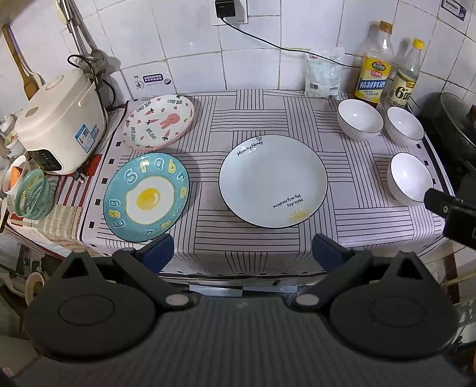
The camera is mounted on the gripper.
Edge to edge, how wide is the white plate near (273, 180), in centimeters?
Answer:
roughly 19.9cm
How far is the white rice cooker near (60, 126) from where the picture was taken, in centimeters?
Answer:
roughly 34.0cm
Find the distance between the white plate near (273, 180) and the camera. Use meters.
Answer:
roughly 0.404m
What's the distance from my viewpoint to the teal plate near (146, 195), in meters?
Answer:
roughly 0.415m
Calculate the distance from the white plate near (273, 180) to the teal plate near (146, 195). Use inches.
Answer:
roughly 10.0in
